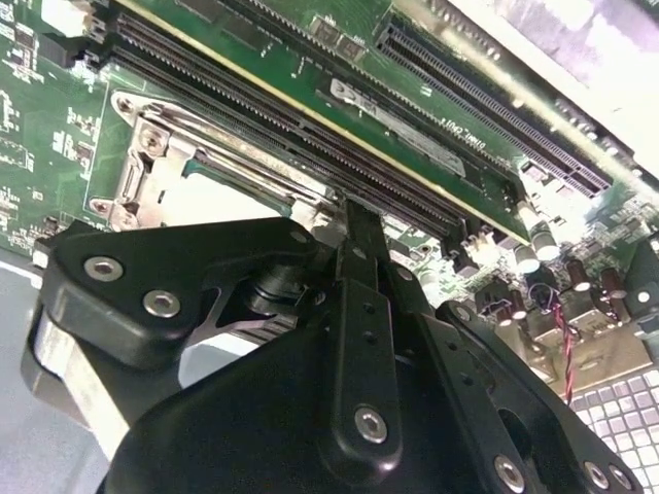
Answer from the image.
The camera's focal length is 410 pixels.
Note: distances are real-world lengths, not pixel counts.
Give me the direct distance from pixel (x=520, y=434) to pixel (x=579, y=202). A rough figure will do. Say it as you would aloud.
Ninety-seven millimetres
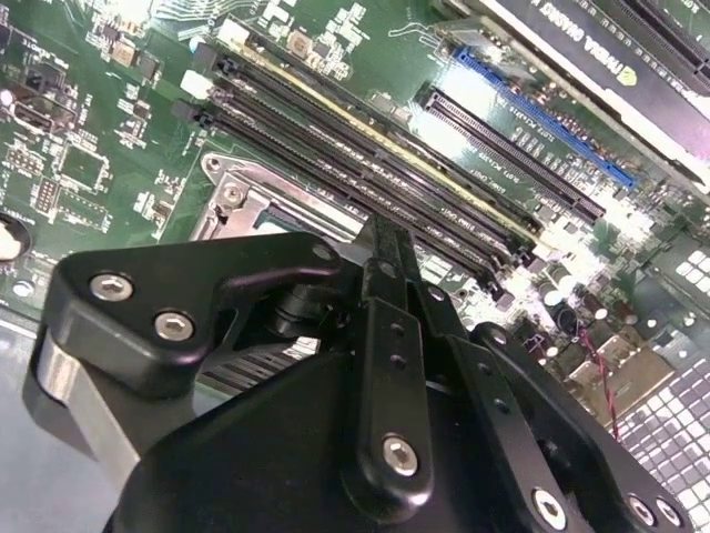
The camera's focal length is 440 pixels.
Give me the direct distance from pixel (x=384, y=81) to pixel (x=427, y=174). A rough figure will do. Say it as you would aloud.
Forty-one millimetres
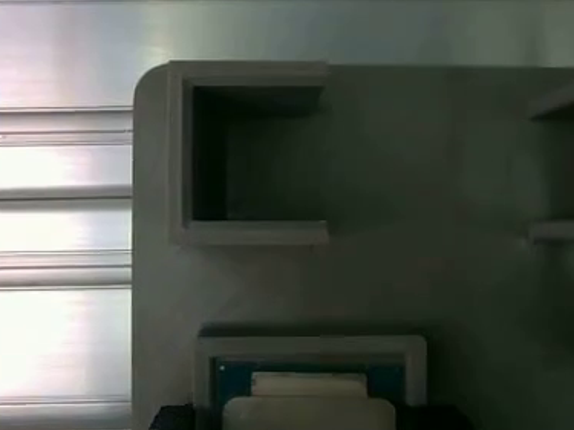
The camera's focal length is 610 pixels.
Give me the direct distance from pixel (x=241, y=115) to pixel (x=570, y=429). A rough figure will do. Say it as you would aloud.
One hundred twenty-three millimetres
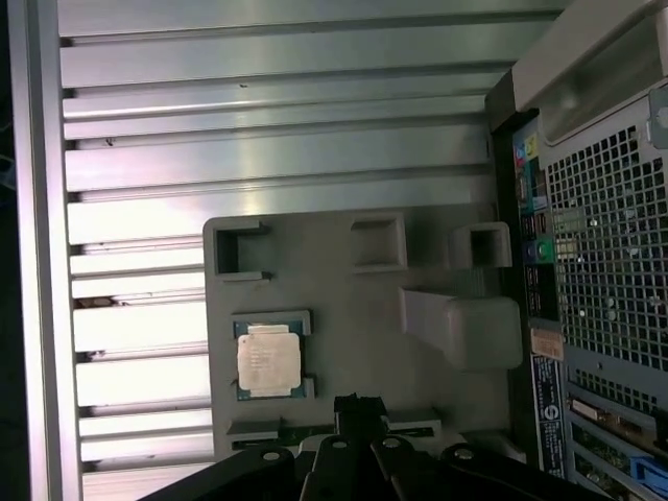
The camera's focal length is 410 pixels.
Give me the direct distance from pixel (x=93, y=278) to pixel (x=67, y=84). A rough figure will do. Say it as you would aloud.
One hundred forty-nine millimetres
